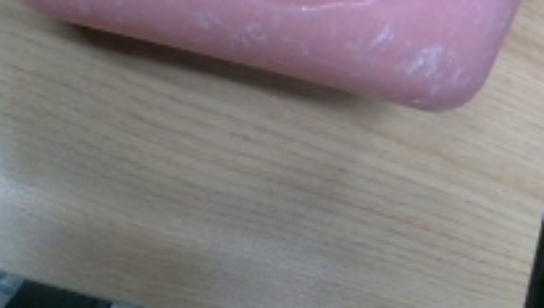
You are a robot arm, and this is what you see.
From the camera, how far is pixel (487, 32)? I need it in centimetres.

9.1 cm

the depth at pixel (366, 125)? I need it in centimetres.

12.4 cm

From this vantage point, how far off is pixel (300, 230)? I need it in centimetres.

12.8 cm

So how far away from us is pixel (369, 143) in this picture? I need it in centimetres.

12.5 cm

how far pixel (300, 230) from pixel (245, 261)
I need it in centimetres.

1.4 cm

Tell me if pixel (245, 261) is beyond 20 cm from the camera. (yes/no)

no

